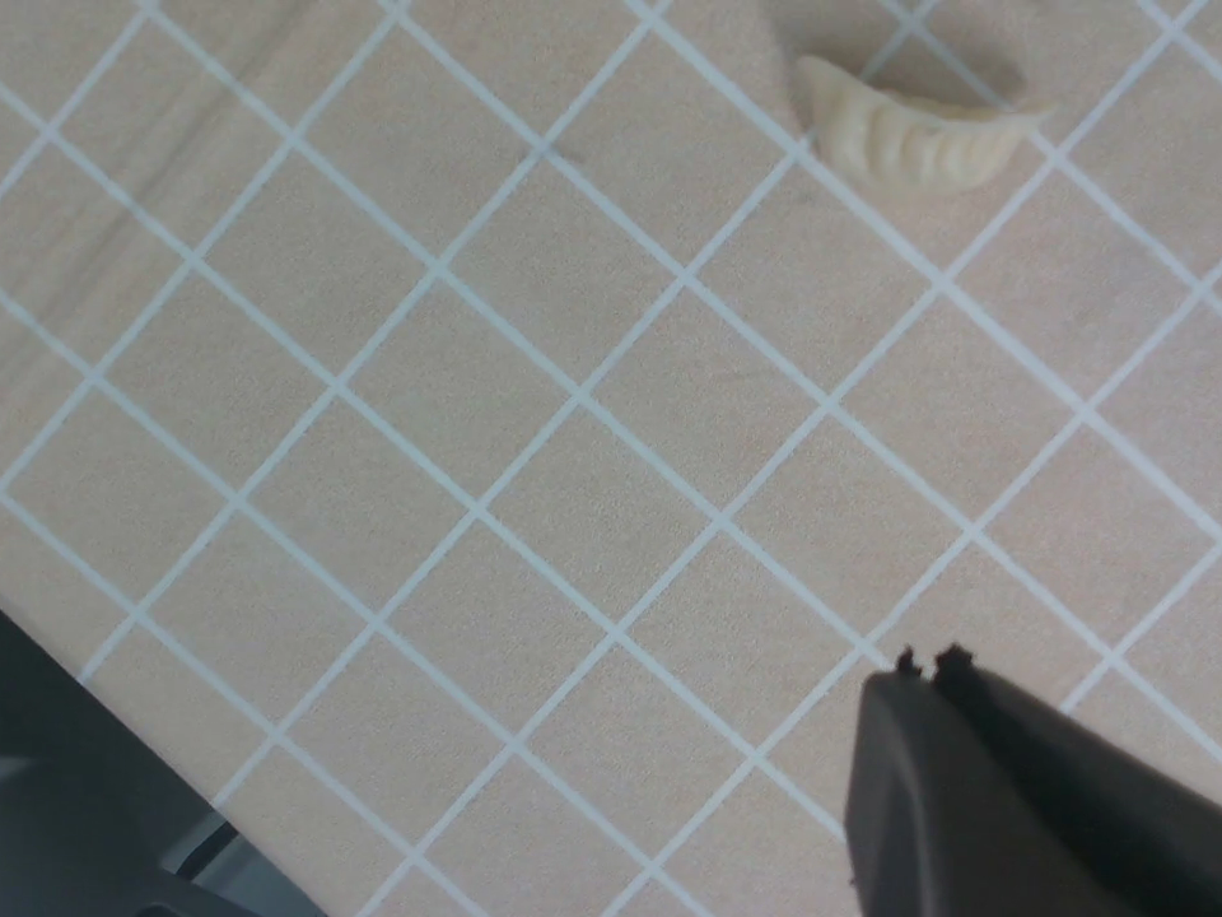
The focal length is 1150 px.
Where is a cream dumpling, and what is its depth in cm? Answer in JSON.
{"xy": [914, 127], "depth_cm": 26.6}
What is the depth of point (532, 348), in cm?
30.0
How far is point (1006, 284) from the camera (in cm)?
29.3
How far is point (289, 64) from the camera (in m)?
0.297
